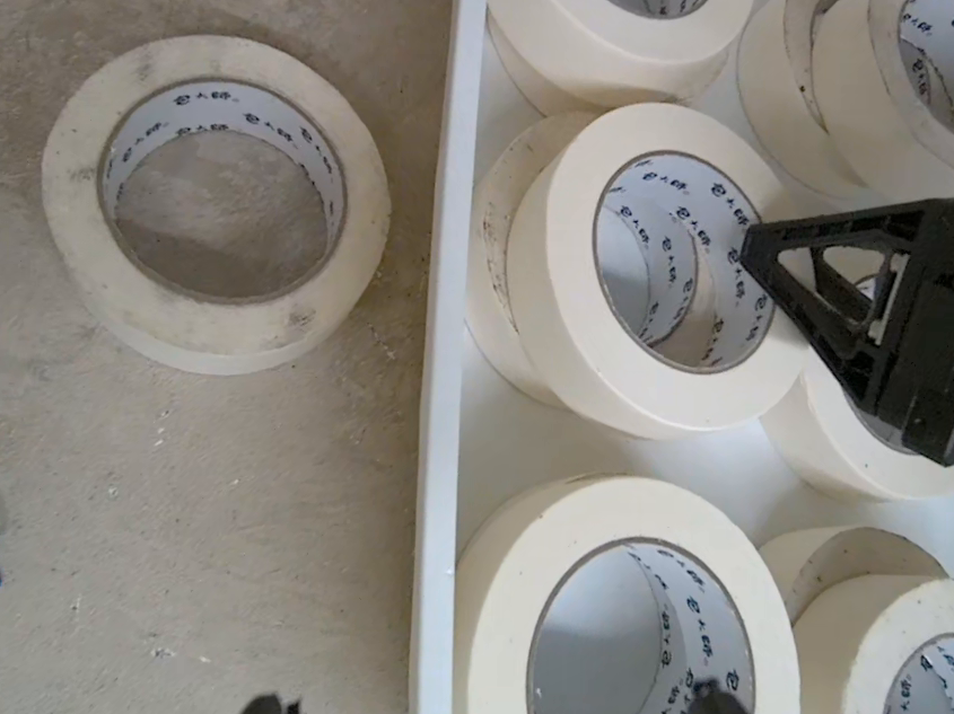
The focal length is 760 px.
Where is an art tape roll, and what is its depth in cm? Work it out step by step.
Position in the image: (190, 85)
Edges: (141, 47), (296, 357)
Span in the image = sqrt((296 - 141)**2 + (357 - 47)**2) = 347 px
True span ~ 11.6 cm
Distance = focal length * true span / span in the image = 760 * 11.6 / 347 = 25.4 cm
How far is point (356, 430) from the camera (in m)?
0.29
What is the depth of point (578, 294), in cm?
25.7
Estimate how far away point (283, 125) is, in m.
0.29
